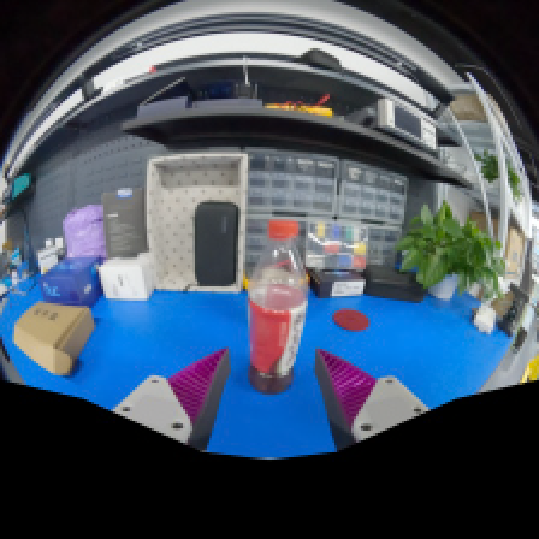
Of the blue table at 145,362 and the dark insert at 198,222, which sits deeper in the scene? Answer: The dark insert
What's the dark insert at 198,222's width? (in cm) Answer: About 10.2 cm
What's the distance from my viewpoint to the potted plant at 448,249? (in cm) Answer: About 39.6 cm
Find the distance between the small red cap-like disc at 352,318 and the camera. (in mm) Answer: About 451 mm
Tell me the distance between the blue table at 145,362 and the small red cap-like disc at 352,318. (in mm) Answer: About 436 mm
